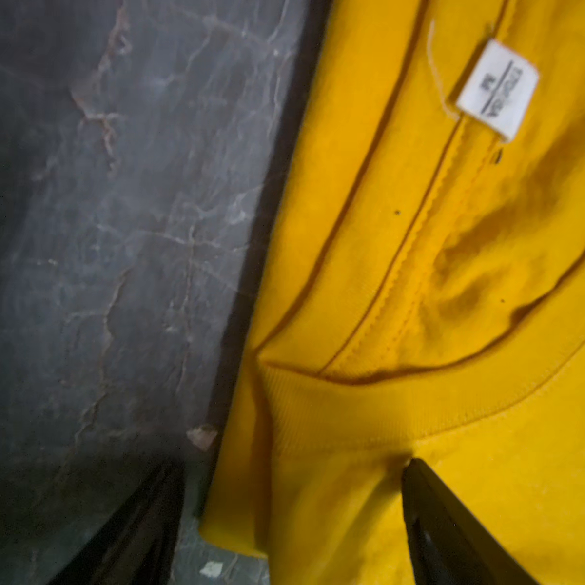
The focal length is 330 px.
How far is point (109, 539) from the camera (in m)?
0.066
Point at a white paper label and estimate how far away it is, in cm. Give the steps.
Position in the image: (497, 92)
Edges: (471, 75), (528, 105)
Size in pixels = √((528 - 471)² + (105 - 75)²) = 64 px
Real size ≈ 1.5 cm
Depth = focal length × real size / size in pixels = 330 × 1.5 / 64 = 7.7 cm
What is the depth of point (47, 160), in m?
0.072
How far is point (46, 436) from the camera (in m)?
0.087
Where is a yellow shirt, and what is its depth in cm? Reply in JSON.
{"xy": [507, 320], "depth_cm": 9.0}
